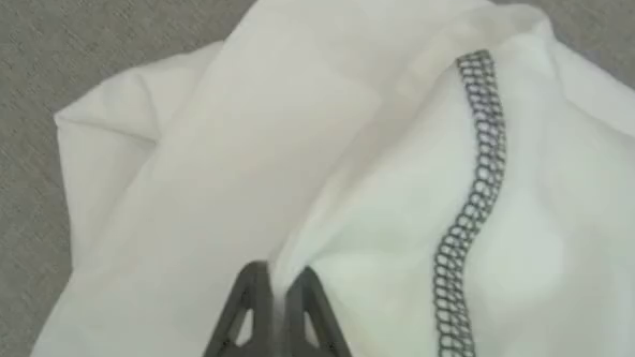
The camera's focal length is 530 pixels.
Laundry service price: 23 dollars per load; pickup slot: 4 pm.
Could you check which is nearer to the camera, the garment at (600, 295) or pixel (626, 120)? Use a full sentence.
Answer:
Of the garment at (600, 295) and pixel (626, 120), nearest the camera position is the garment at (600, 295).
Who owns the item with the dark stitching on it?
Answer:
I can't tell from the photo who owns it.
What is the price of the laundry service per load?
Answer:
The laundry service costs 23 dollars per load.
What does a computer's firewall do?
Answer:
A firewall monitors network traffic and blocks connections that its rules don't allow.
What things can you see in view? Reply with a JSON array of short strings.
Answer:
["white cloth with a line of dark stitching", "dark gripper fingers", "grey surface"]
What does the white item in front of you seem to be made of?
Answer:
Soft fabric
